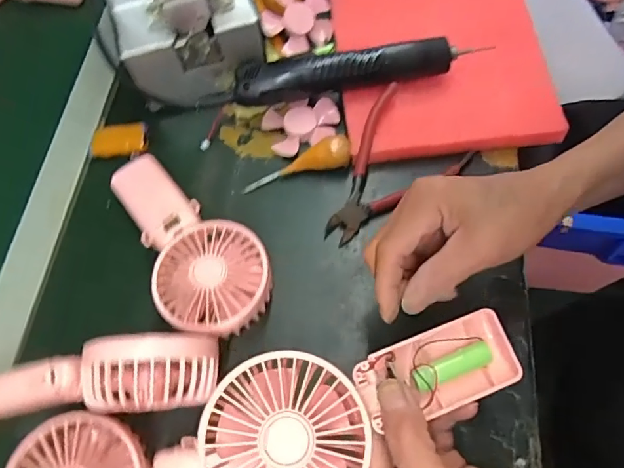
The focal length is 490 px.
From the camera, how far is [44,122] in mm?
665

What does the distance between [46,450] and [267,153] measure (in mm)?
293

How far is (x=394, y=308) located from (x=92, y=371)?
0.20 metres

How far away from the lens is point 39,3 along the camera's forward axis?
0.56 metres

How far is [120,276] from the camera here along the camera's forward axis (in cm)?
57.9

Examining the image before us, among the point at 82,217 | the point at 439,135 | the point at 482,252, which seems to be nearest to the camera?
the point at 482,252

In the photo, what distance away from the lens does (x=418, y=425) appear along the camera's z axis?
25.0cm

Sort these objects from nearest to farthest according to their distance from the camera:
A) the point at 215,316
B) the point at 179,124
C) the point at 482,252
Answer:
1. the point at 482,252
2. the point at 215,316
3. the point at 179,124

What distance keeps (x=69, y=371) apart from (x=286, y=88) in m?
0.29

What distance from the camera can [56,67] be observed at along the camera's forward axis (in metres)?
0.62

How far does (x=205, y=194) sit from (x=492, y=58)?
0.988ft

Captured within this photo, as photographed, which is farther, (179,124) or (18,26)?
(18,26)

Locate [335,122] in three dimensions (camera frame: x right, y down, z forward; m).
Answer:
(0.022, -0.107, 0.466)

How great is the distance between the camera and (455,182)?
29.3 cm

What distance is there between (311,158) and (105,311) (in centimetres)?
31.7

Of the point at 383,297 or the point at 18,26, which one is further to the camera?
the point at 18,26

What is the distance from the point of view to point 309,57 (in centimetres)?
43.6

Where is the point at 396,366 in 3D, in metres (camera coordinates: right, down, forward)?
(0.050, 0.078, 0.287)

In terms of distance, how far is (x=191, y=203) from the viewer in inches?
16.39

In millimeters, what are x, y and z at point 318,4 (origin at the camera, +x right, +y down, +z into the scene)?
(6, -238, 502)

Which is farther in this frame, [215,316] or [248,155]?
[248,155]

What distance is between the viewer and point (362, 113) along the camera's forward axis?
0.47 meters

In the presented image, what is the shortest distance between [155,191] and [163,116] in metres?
0.12
